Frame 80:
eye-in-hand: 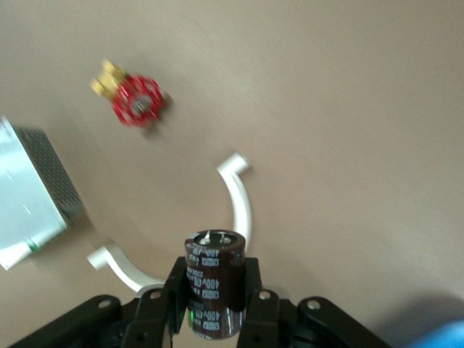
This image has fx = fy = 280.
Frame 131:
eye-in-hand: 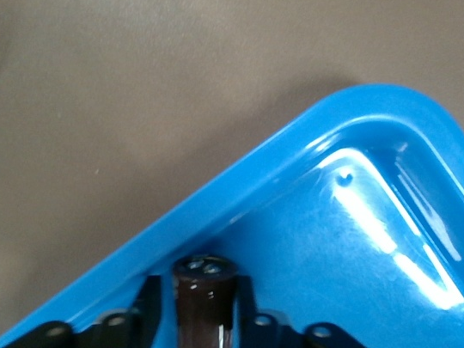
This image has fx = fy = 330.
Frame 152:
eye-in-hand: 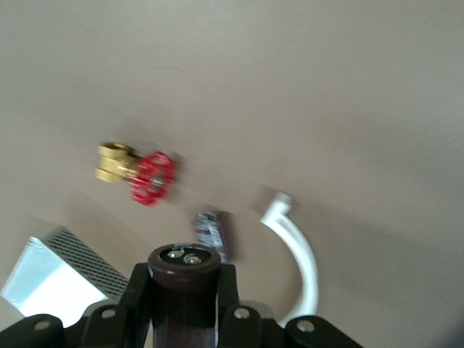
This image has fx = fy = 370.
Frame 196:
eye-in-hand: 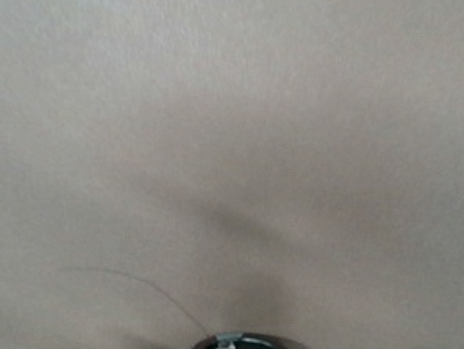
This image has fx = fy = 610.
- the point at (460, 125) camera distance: 17cm
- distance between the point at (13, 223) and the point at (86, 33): 6cm
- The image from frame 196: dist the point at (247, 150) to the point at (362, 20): 5cm
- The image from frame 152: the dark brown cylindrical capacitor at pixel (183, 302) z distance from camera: 14cm
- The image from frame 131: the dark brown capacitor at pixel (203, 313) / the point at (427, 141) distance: 11cm
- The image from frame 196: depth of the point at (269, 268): 18cm
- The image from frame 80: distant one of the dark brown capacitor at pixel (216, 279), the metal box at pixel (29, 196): the metal box
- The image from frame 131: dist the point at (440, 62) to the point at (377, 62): 3cm
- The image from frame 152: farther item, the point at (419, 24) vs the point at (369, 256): the point at (369, 256)
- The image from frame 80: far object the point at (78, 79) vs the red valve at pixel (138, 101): the point at (78, 79)
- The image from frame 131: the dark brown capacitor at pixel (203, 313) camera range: 13cm
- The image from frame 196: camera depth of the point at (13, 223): 19cm
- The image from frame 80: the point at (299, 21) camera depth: 27cm
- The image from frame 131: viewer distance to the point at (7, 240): 17cm
